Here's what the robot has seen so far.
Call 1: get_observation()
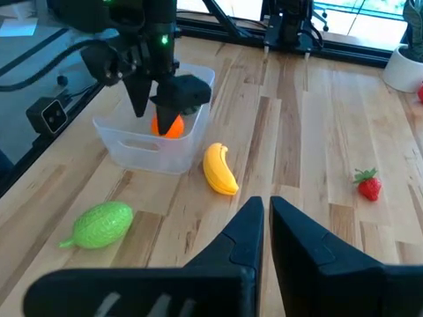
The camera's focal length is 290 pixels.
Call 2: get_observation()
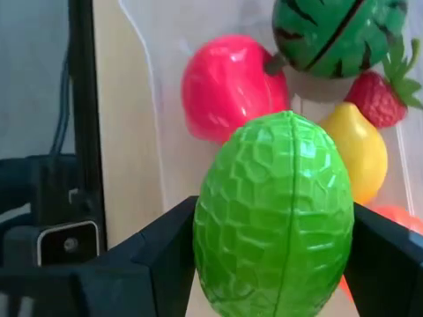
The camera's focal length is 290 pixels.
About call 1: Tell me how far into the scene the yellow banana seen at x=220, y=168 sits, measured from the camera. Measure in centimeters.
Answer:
41.6 centimetres
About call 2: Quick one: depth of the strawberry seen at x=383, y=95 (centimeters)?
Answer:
14.6 centimetres
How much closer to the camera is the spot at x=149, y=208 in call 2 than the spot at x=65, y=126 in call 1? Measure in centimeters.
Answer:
28.8 centimetres
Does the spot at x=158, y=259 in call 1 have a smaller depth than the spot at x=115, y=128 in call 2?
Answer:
no
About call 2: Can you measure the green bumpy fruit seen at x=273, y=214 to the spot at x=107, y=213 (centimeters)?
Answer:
18.1 centimetres
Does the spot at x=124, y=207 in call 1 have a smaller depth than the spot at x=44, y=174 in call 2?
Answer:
no
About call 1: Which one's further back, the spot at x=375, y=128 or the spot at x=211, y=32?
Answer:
the spot at x=211, y=32
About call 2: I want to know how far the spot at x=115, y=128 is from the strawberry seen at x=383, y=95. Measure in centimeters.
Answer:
18.5 centimetres
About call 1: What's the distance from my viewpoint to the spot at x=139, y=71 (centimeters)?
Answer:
35.8 centimetres
